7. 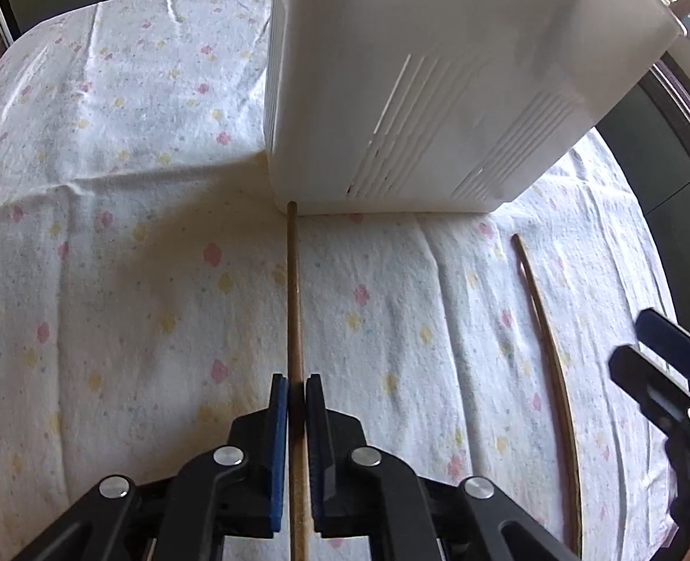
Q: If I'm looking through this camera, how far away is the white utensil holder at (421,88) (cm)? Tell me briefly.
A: 9.9 centimetres from the camera.
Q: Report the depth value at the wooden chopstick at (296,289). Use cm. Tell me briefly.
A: Estimated at 14.8 centimetres.
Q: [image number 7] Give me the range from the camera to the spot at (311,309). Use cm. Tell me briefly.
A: Around 15.2 centimetres.
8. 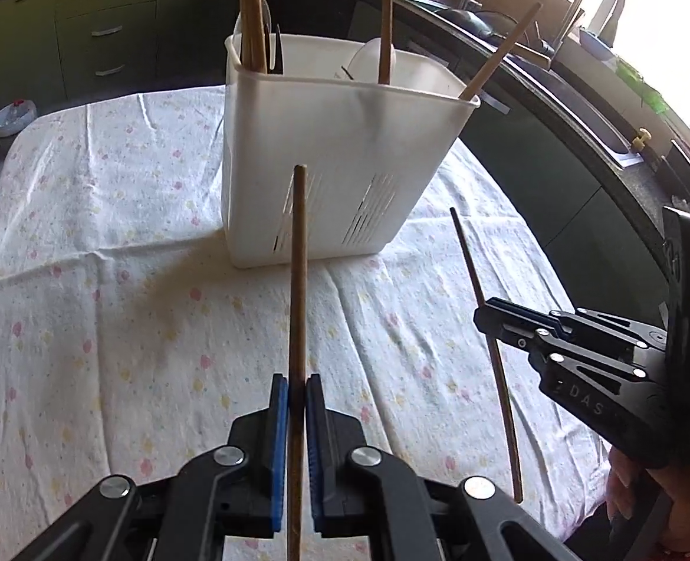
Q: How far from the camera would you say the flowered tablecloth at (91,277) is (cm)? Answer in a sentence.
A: That's 22.0 centimetres.
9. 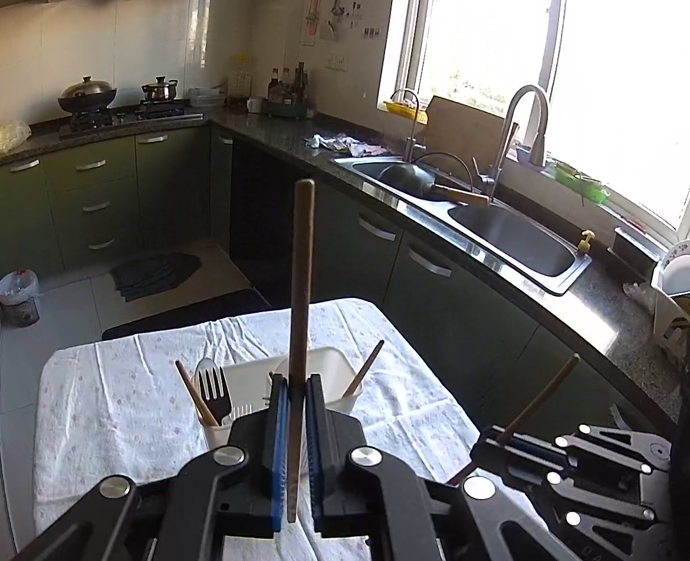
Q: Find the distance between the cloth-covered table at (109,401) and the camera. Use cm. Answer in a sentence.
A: The depth is 39.2 centimetres.
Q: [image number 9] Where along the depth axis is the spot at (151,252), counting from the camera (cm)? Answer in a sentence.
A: Its depth is about 182.6 centimetres.
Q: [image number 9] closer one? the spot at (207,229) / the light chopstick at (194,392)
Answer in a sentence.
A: The light chopstick at (194,392) is in front.
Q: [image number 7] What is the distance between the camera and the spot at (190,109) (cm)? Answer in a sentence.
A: I'd estimate 17.8 centimetres.
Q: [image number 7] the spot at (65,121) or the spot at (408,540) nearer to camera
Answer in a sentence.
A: The spot at (408,540) is closer to the camera.
